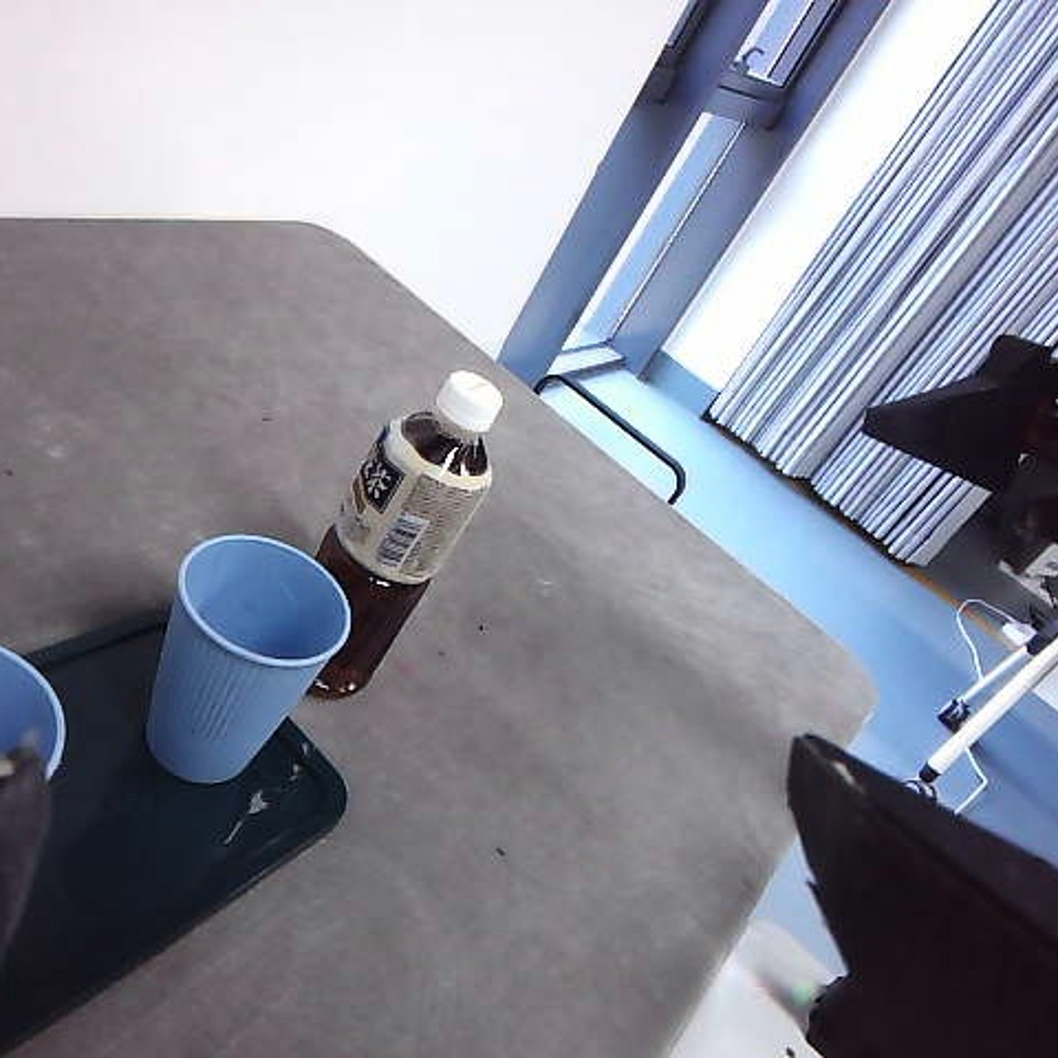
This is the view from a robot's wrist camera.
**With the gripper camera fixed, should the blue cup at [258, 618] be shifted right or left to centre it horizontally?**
right

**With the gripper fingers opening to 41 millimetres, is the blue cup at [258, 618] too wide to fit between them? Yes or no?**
yes

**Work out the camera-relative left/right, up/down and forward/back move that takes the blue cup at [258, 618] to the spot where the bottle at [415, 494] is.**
right: 80 millimetres, up: 64 millimetres, forward: 0 millimetres

